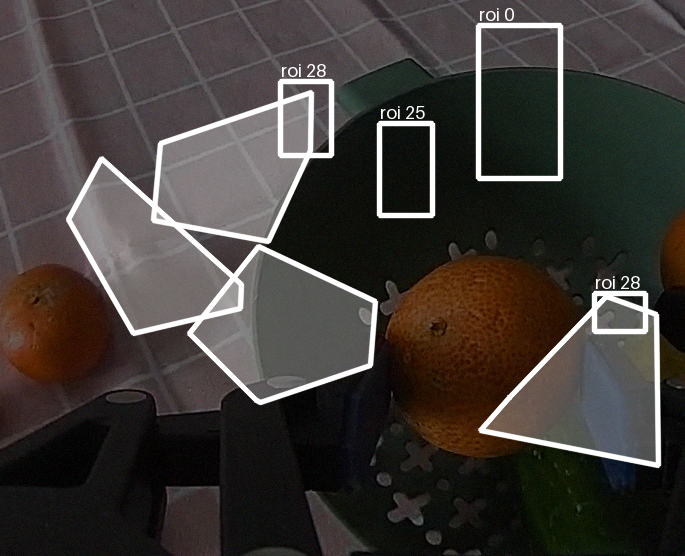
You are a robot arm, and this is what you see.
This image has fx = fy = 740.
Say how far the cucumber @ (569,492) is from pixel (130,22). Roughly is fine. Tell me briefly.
Roughly 34 centimeters in a straight line.
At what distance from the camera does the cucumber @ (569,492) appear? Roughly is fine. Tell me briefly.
Somewhere near 17 centimeters.
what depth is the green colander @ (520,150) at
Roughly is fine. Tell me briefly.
27 centimeters or so.
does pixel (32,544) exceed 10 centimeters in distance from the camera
no
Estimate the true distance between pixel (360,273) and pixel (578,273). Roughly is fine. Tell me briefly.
My estimate is 10 centimeters.
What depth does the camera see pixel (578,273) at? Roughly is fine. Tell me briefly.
The camera is 30 centimeters from pixel (578,273).
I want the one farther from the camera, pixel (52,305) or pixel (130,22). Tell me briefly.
The farther one is pixel (130,22).
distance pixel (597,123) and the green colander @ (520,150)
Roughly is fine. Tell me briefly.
approx 3 centimeters
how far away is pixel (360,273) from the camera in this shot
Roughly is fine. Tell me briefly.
26 centimeters, roughly.
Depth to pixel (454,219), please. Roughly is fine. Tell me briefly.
It's roughly 29 centimeters from the lens.
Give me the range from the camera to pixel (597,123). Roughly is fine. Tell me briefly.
Pixel (597,123) sits about 26 centimeters away.
